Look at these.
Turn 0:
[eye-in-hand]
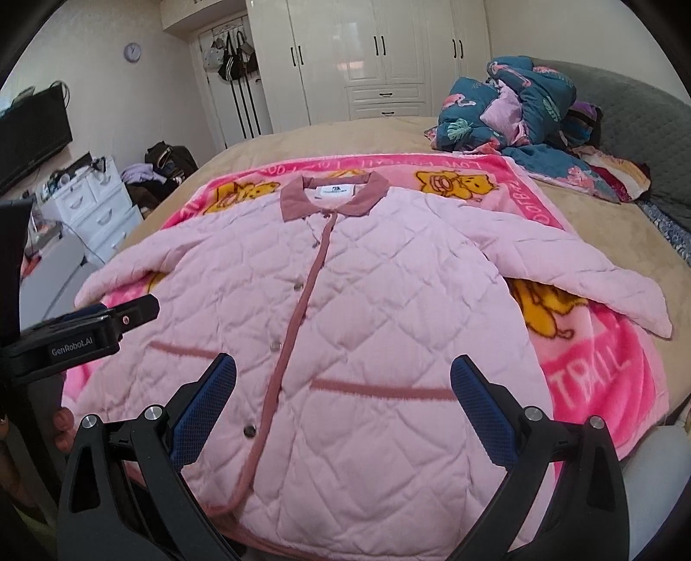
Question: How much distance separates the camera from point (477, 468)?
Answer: 153mm

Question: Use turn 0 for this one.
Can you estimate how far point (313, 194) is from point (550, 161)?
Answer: 821mm

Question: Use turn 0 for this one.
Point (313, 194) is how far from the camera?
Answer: 580mm

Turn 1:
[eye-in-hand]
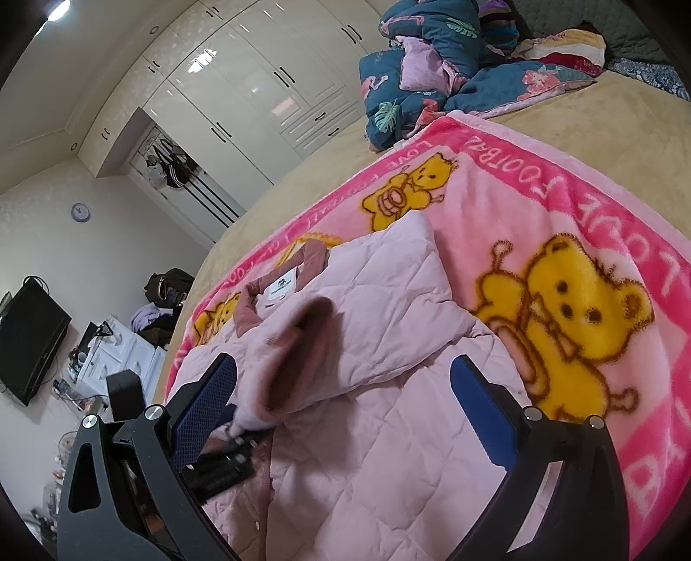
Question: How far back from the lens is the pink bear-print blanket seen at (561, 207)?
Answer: 223mm

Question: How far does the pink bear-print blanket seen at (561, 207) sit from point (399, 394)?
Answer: 278mm

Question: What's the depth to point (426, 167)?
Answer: 482mm

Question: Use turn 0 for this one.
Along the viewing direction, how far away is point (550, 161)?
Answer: 636mm

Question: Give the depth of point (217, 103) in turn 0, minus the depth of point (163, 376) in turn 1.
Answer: 1756mm

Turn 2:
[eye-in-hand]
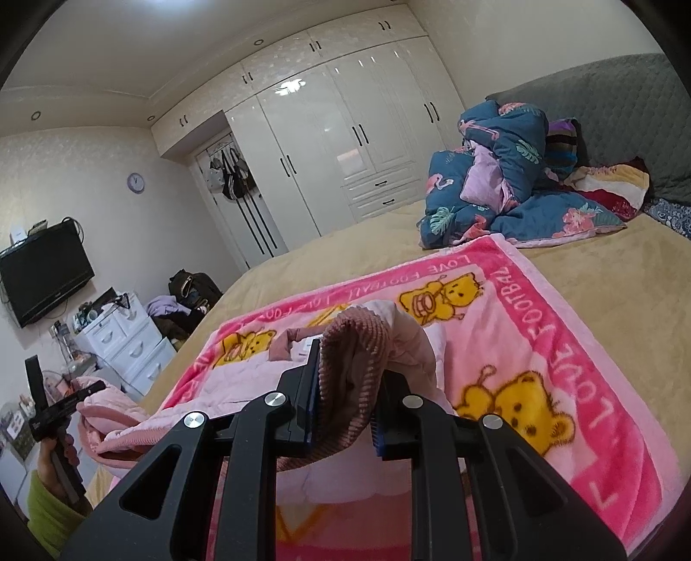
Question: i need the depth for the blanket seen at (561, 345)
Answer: 312mm

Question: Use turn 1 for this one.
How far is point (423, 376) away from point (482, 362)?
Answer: 51mm

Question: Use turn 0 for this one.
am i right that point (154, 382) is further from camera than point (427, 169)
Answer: nope

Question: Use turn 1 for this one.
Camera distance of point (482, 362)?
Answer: 178mm

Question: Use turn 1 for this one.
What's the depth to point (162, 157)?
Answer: 2456mm

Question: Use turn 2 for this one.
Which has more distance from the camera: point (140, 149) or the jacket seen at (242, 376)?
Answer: point (140, 149)

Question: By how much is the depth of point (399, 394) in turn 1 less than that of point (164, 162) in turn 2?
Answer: 2280mm

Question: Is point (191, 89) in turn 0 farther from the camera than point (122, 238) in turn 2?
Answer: yep

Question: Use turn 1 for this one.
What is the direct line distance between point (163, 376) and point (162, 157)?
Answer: 2982mm

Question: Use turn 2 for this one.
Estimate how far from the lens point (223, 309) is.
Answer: 1294mm

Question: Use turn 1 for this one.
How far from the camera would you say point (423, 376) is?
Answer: 204mm

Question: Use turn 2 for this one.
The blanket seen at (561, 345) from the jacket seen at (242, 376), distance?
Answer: 607mm

